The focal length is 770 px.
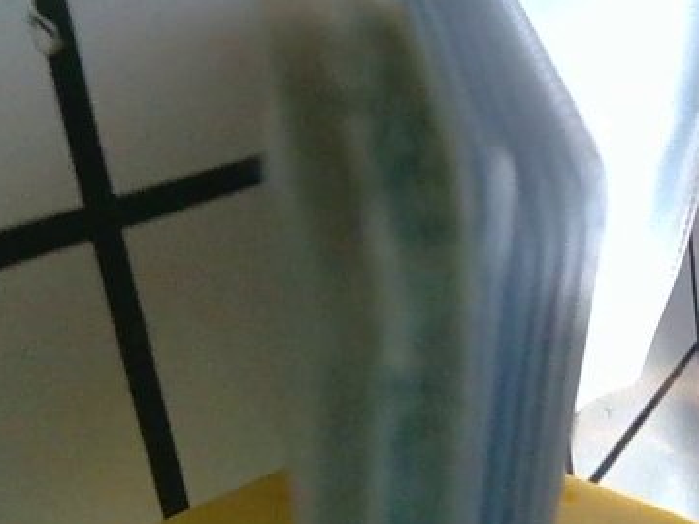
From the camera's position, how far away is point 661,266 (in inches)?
5.48

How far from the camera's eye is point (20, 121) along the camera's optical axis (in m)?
0.081

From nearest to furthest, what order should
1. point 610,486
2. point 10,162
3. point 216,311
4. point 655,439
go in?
point 10,162 → point 216,311 → point 610,486 → point 655,439

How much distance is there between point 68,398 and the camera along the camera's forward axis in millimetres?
87

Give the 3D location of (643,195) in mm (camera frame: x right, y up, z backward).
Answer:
(50, 11, -128)

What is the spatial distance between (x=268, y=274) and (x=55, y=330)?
0.031 m

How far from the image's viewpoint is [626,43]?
0.110 metres

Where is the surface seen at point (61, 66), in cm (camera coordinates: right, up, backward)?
(-3.1, 2.1, -8.4)

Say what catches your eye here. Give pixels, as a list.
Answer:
- card holder (433, 229)

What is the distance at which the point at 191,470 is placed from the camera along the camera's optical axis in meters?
0.100

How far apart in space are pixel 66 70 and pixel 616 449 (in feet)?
0.565

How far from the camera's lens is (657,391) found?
22.5 centimetres

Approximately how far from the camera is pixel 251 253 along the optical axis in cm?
10.6

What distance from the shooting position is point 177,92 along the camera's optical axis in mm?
95

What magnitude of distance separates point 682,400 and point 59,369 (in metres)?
0.213

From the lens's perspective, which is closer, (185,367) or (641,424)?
(185,367)

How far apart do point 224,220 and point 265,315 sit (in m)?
0.015
